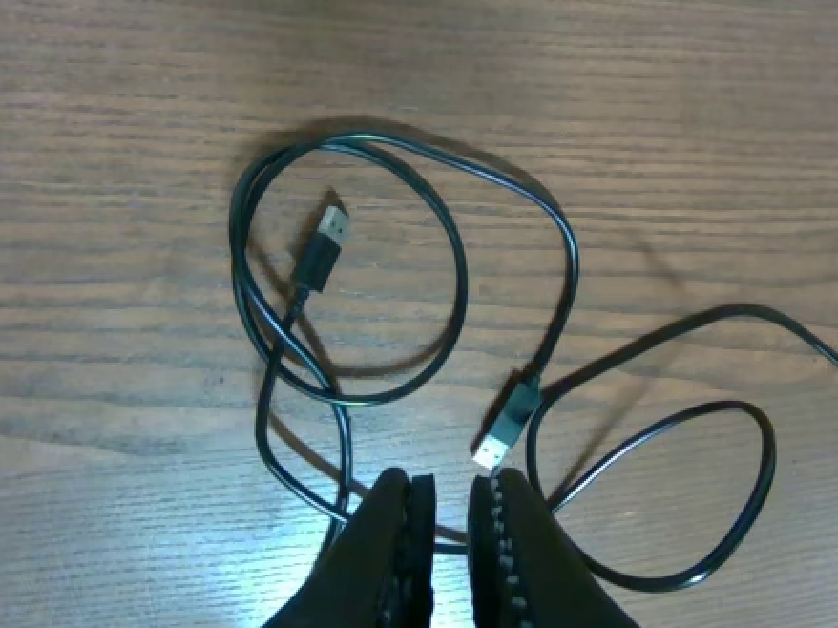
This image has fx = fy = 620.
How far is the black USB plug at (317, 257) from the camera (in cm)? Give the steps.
True size: about 3.5 cm
Endpoints: (305, 286), (340, 208)
Apparent size = sqrt((340 - 305)^2 + (286 - 208)^2) = 85 px
Depth = focal length * true size / apparent size = 620 * 3.5 / 85 = 25.5 cm
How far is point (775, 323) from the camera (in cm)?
30.9
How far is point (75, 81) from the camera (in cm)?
23.1
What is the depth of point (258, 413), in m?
0.248
